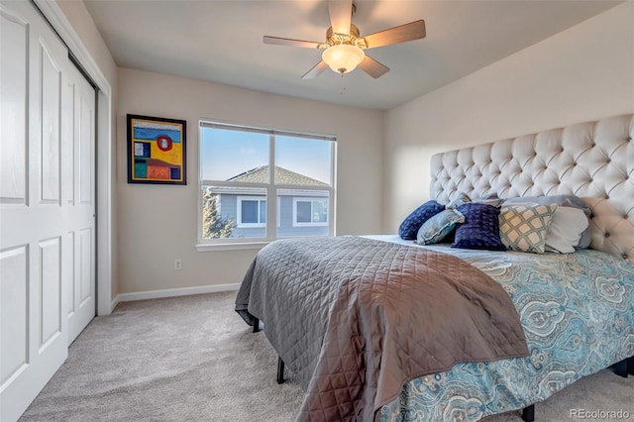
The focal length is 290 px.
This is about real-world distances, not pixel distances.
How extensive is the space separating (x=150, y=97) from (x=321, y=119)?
196 centimetres

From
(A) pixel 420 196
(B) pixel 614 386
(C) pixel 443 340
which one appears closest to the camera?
(C) pixel 443 340

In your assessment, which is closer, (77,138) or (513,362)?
(513,362)

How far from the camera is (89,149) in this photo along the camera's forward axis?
242 cm

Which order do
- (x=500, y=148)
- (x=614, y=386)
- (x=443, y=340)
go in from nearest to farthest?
(x=443, y=340) → (x=614, y=386) → (x=500, y=148)

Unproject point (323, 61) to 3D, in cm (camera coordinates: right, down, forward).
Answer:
(5, -105, 206)

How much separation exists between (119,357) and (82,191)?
1.27 metres

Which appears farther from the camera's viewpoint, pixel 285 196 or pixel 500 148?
pixel 285 196

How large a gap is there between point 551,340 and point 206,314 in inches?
98.8

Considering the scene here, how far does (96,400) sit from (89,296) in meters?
1.26

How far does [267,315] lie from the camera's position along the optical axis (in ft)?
5.82

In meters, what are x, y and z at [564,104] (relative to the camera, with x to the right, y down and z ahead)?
(1.88, -0.81, 2.22)

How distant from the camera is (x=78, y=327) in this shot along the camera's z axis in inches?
87.4

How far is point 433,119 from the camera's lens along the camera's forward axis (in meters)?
3.38

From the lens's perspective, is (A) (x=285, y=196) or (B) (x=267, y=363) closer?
(B) (x=267, y=363)

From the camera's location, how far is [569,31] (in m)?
2.17

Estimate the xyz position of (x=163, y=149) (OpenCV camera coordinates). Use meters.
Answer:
(-1.62, -0.65, 3.08)

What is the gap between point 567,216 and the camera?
187cm

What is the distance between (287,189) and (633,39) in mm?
3155

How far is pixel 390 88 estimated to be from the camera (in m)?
3.31

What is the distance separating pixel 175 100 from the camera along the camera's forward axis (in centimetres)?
313

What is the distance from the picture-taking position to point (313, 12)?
6.55ft

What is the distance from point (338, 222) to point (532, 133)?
2313 millimetres
